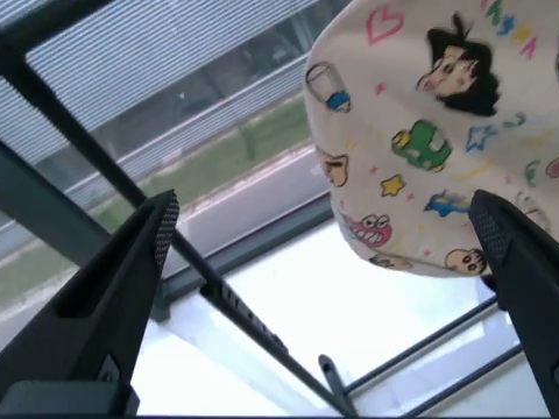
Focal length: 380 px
Say whether point 143,369 is located less than 0.66 m from the camera that shot this. Answer yes or no.
no
Could you figure out which of point 340,360 and point 310,170 is farther away?
point 310,170
What distance separates point 143,369 from point 340,360?
approximately 0.77 m
depth from camera for point 204,107
approximately 1.20 m
If you stretched a string from point 263,240 straight to point 93,26, how long would it be?
approximately 0.93 m
Give the depth of point 77,50 relative to the camera.
approximately 1.02 m
